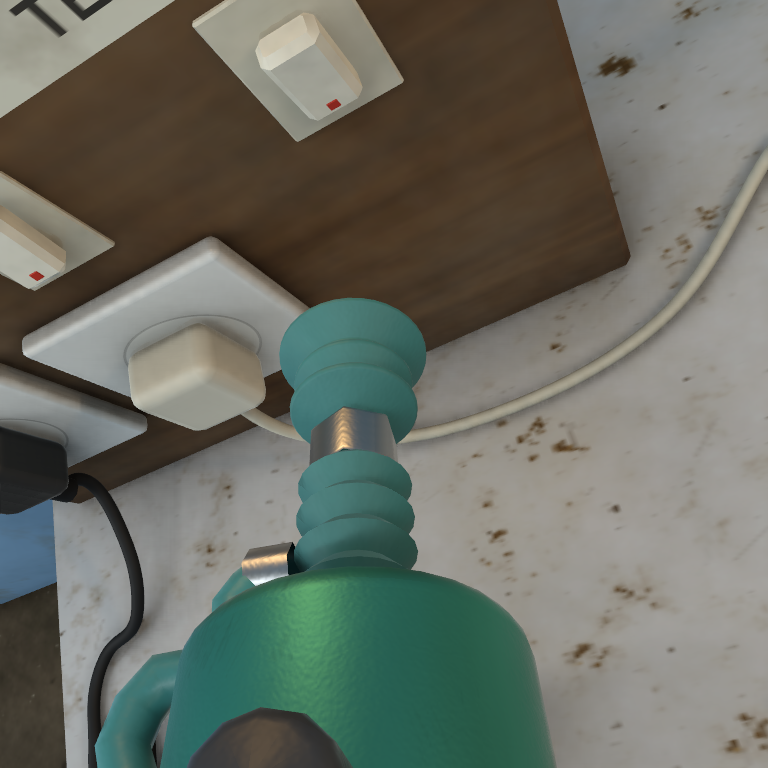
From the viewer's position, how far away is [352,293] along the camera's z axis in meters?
0.283

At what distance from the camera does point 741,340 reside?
289 mm

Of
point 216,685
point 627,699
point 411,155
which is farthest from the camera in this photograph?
point 627,699

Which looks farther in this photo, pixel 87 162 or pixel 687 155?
pixel 687 155

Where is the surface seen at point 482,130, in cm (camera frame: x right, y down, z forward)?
(3.0, -7.6, 22.0)

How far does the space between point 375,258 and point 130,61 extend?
4.51 inches

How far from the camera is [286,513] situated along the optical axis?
0.354m

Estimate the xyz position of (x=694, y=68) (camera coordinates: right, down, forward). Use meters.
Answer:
(0.141, -0.143, 0.332)

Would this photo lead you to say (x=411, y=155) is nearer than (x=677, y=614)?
Yes

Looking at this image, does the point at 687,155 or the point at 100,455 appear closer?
the point at 687,155

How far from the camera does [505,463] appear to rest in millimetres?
315

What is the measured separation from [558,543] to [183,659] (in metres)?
0.242

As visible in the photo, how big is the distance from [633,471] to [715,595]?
0.176 ft

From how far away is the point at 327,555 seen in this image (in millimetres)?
90

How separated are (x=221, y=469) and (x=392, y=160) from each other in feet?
0.692

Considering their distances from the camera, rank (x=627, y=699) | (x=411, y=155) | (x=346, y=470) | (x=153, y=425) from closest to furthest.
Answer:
1. (x=346, y=470)
2. (x=411, y=155)
3. (x=627, y=699)
4. (x=153, y=425)

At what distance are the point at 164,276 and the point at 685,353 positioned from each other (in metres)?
0.204

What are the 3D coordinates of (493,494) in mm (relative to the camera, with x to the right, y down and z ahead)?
(47, 47, 313)

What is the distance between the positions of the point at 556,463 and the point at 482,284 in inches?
3.18

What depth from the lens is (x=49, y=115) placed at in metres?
0.178

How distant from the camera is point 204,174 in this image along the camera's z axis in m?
0.208

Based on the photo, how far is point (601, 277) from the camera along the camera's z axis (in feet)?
1.055

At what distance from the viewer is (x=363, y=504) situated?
94 mm
